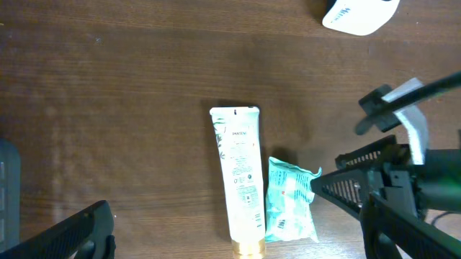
Estimate the package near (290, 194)'s position minus the fingertip point, component-wise along the camera axes x right, y down, z forward, in centimetres.
[8.5, 5.8, 23.5]
How far is the tube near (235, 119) from the fingertips along the camera's axes (x right, y down, z forward)? Express x, y, z in centimetres as the signed offset from the fingertips to it.
[0.7, -4.8, 24.5]
